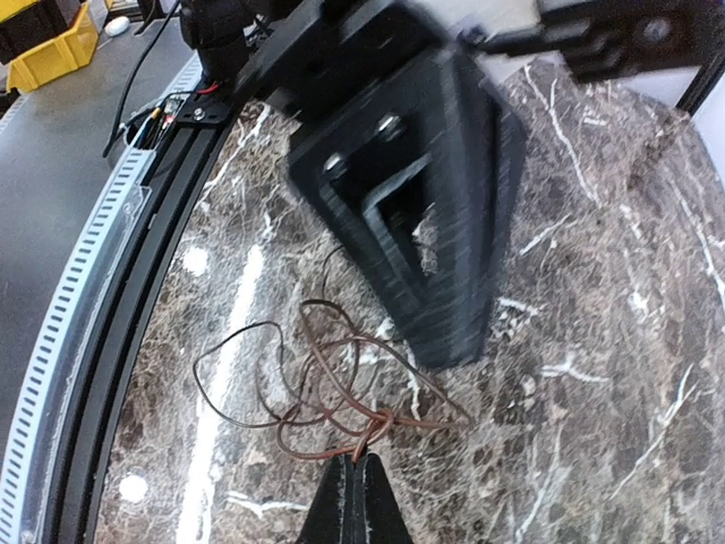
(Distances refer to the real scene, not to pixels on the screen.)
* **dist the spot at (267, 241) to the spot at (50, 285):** 0.243 meters
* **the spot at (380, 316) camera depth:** 0.315 meters
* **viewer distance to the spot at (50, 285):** 0.320 meters
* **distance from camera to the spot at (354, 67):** 0.098 meters
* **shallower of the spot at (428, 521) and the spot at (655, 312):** the spot at (428, 521)
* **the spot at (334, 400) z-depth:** 0.285 meters
